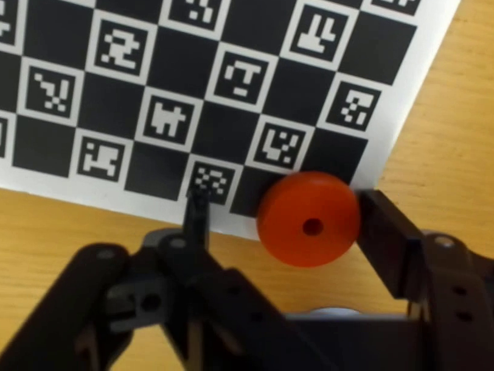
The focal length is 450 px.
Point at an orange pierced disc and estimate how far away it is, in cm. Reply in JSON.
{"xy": [309, 210], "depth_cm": 15.7}
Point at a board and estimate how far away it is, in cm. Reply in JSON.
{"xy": [104, 70], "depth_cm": 14.6}
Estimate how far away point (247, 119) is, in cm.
15.4
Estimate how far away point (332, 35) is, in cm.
14.3
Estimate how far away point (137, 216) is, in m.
0.17
